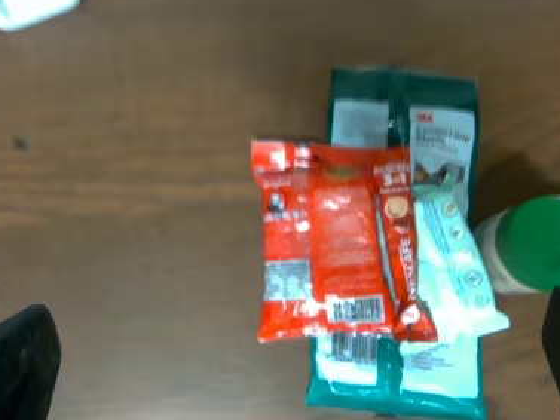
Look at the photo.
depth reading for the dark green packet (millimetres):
445
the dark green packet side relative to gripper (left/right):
right
